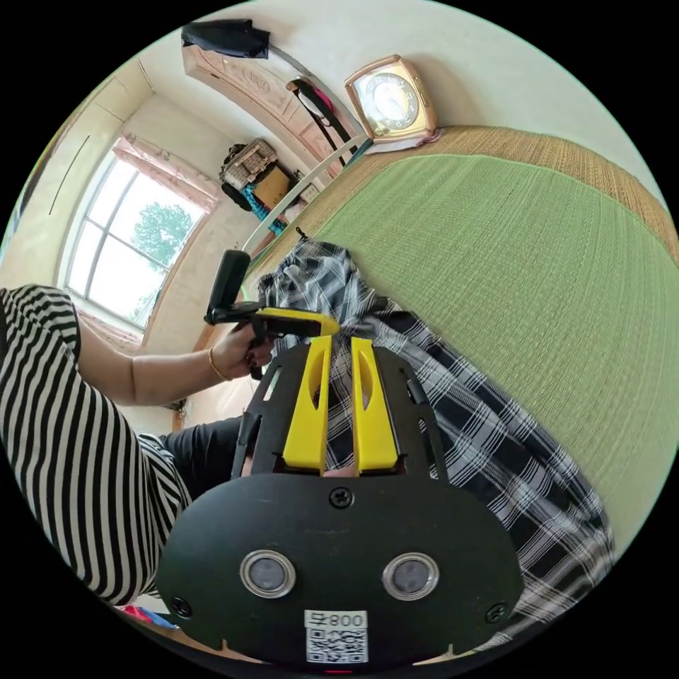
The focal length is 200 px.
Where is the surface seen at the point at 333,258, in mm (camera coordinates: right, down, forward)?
(-23, -178, 389)

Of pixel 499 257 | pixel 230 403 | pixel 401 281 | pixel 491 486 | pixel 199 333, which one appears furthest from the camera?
pixel 199 333

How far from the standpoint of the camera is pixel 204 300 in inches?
96.21

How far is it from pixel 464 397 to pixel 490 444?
0.177 feet

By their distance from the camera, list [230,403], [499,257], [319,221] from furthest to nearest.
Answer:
[230,403] → [319,221] → [499,257]

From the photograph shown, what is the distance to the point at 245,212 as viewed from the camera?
6.662ft

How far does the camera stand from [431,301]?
246 mm

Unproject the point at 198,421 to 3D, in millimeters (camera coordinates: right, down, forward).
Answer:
(-1823, 951, 1994)

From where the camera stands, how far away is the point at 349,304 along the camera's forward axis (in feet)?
1.007

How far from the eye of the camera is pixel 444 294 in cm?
23.8

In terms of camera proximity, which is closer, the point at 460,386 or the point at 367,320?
the point at 460,386

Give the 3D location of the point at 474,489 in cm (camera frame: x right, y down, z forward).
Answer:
(12.1, 13.5, 13.2)

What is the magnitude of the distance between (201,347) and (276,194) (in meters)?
2.460

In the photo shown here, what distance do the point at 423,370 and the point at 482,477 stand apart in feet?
0.412

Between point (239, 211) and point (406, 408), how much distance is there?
9.504 feet

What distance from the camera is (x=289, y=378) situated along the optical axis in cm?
8.8

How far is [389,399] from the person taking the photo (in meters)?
0.080

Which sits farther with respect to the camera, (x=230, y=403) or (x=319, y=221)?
(x=230, y=403)

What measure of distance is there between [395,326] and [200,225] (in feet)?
9.484

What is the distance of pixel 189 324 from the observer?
2.501m

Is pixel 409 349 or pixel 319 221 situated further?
pixel 319 221

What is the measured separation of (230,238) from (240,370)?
8.894ft

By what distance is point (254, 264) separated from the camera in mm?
714
